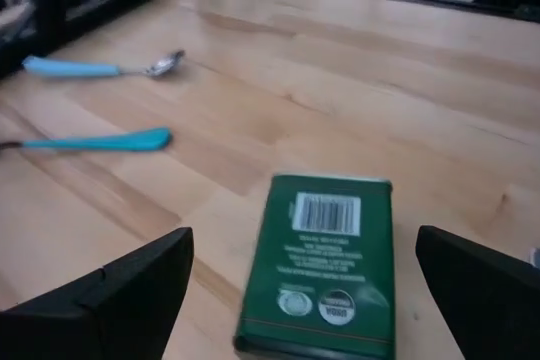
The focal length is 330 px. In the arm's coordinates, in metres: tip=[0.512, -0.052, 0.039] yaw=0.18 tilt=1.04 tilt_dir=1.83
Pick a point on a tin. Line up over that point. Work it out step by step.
Tin: pixel (319, 265)
Where the gripper would land: (310, 270)
Offset right in the picture ≈ 0.003 m
Offset up in the picture ≈ 0.001 m
Picture right, in the arm's axes = (cos(yaw), sin(yaw)) = (cos(0.18), sin(0.18)) = (0.984, 0.179)
Picture up, in the arm's axes = (-sin(yaw), cos(yaw)) = (-0.179, 0.984)
Move = offset right * picture right + offset up * picture up = 0.003 * (0.984, 0.179) + 0.001 * (-0.179, 0.984) = (0.003, 0.002) m
Target = tip + move = (0.512, -0.052) + (0.003, 0.002) = (0.515, -0.050) m
Distance to move = sqrt(0.003^2 + 0.002^2) = 0.004 m
Lined up already (within 0.02 m)? 0.004 < 0.02, so yes
